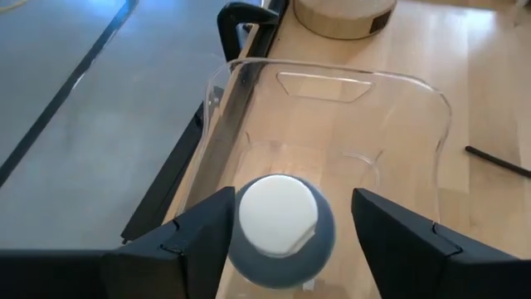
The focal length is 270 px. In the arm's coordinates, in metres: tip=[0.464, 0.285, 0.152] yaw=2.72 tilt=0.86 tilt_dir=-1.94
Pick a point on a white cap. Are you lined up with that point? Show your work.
White cap: at (282, 220)
Where the gripper would land if lowered straight down: (292, 199)
Offset right in the image: about -0.004 m
Offset up in the image: about -0.013 m
Image right, in the arm's axes = (cos(yaw), sin(yaw)) = (cos(2.72), sin(2.72)) = (-0.912, 0.409)
Image up, in the arm's axes = (-sin(yaw), cos(yaw)) = (-0.409, -0.912)
Move = offset right * image right + offset up * image up = -0.004 * (-0.912, 0.409) + (-0.013) * (-0.409, -0.912) = (0.009, 0.010) m
Goal = tip + move = (0.464, 0.285) + (0.009, 0.010) = (0.473, 0.295) m
Distance to move = sqrt(0.009^2 + 0.010^2) = 0.013 m
Lined up (within 0.02 m)? 0.013 < 0.02, so yes
